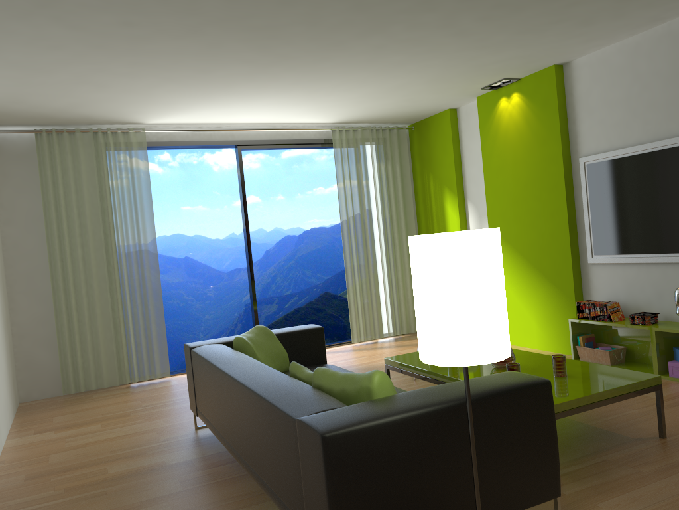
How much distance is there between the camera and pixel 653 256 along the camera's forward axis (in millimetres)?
4638

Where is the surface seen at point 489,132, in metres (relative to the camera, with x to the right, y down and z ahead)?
(1.56, -1.28, 6.13)

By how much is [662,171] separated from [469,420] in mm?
3534

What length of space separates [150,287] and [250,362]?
3124 millimetres

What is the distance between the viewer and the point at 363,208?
23.3ft

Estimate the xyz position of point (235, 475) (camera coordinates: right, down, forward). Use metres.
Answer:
(-0.58, 1.23, 3.29)

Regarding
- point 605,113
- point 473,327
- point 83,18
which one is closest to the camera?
point 473,327

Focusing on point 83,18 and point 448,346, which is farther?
point 83,18

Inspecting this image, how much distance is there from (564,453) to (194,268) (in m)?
10.3

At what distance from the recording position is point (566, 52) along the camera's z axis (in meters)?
4.93

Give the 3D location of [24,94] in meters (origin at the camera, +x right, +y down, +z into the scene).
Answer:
(-2.48, -1.26, 4.63)

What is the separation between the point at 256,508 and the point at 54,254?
388 centimetres

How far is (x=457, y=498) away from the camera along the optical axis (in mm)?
2134

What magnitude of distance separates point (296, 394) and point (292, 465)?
0.30 meters

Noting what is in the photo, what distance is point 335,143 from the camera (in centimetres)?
697

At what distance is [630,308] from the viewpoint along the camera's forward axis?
490cm

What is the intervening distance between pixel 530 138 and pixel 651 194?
135 centimetres

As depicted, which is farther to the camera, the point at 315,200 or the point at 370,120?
the point at 315,200

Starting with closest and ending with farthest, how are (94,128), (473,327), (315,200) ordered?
(473,327) → (94,128) → (315,200)

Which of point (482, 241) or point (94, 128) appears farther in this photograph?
point (94, 128)

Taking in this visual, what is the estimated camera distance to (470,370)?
3.77 meters

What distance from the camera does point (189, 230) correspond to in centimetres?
1247

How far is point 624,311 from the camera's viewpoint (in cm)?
496
